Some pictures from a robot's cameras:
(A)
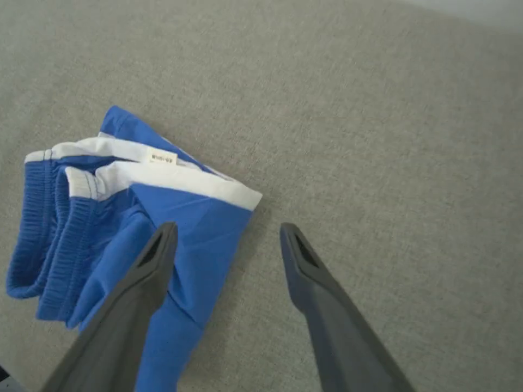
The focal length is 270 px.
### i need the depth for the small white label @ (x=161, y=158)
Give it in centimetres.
18.0 centimeters

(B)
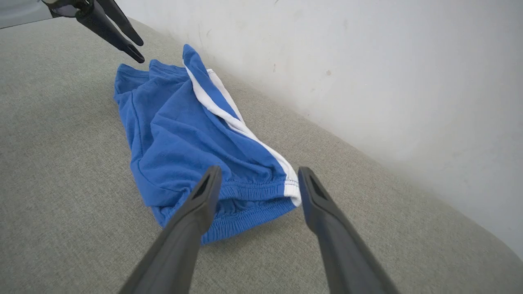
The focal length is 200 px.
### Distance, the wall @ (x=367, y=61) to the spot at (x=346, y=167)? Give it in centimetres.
18.5 centimeters

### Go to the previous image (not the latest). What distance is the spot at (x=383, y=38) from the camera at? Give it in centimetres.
25.6 centimeters

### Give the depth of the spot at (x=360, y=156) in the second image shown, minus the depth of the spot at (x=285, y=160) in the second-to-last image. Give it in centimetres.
10.9 centimeters

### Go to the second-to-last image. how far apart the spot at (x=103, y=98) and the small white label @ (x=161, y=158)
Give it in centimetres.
12.5 centimeters

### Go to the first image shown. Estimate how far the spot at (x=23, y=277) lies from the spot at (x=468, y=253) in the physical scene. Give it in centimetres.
30.8 centimeters

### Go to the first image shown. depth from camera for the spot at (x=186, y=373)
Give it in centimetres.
18.1 centimeters

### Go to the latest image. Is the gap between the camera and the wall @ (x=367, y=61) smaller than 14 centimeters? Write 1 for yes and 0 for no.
0

